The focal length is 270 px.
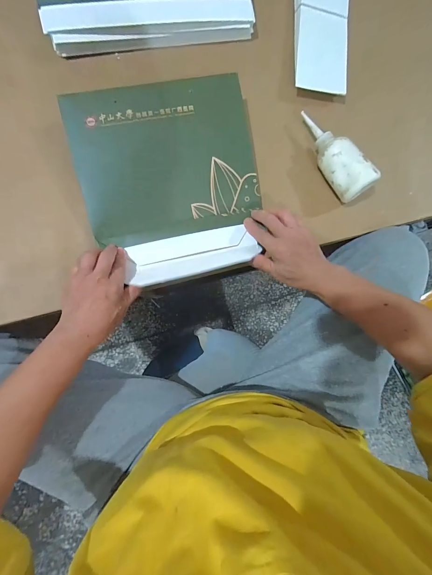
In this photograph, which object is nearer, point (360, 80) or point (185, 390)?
point (185, 390)

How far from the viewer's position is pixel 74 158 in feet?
1.256

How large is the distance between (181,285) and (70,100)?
0.759 metres

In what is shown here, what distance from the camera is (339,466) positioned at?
0.204 meters

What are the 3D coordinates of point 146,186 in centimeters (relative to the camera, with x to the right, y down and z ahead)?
(-10.7, -15.6, 41.2)

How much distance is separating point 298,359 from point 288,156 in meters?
0.341

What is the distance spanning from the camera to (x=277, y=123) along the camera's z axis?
443 mm

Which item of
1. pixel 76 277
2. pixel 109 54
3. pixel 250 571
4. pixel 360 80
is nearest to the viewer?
pixel 250 571

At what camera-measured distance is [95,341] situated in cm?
34.4

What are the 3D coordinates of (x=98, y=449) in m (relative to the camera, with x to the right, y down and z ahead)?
(-0.160, 0.222, 0.365)

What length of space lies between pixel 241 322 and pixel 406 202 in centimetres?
72.0

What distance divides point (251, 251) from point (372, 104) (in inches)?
17.33

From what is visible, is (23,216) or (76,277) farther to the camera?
(23,216)

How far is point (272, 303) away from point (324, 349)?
0.717 metres

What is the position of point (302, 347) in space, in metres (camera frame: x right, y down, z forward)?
(0.144, 0.100, 0.444)

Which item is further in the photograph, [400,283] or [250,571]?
[400,283]

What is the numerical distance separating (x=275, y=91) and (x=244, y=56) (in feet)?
0.357

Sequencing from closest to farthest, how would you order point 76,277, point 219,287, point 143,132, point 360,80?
1. point 76,277
2. point 143,132
3. point 360,80
4. point 219,287

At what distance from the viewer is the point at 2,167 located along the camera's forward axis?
1.374ft

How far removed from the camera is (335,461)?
8.20 inches

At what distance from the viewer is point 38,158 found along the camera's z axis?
0.430 metres

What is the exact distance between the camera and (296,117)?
1.486 feet

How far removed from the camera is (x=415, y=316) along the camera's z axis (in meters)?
0.312
